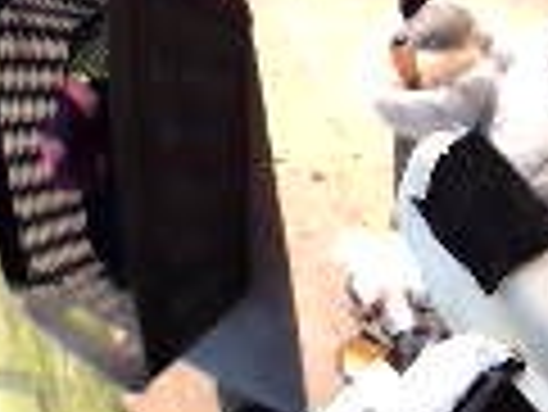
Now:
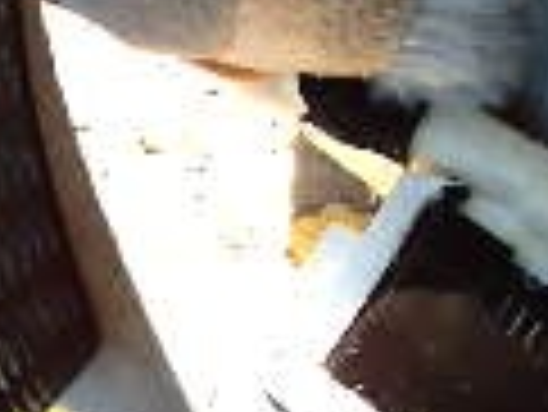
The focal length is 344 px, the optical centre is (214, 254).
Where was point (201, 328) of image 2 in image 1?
[326, 280]
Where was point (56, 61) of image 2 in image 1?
[270, 122]
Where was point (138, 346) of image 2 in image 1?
[277, 295]
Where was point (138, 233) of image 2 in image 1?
[301, 222]
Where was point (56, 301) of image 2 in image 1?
[237, 257]
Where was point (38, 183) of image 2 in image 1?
[243, 186]
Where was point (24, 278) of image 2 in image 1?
[229, 238]
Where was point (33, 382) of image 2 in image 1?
[217, 303]
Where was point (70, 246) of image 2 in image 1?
[249, 227]
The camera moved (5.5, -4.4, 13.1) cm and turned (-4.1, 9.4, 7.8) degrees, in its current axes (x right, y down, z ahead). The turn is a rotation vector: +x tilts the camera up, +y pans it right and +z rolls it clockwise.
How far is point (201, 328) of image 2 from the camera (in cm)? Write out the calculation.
Match in image 1: (326, 280)
Lens distortion: small
Corrected for the turn = (326, 280) rotated by (4.1, -9.4, -7.8) degrees = (267, 244)
Shift in y = 244 - 328 = -84 px
Pixels from centre = 244 - 254 = -10 px
Depth = (focal length × move down - pixels from centre × move ahead) / shift = (344 × (-4.4) - (-10) × 13.1) / (-84) = (-1513.6 - (-131)) / (-84) = -1382.6 / (-84) = 16.5 cm
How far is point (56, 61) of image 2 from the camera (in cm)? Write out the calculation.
Match in image 1: (270, 122)
Lens distortion: too large to triangulate
Estimated depth ≈ 13.0 cm
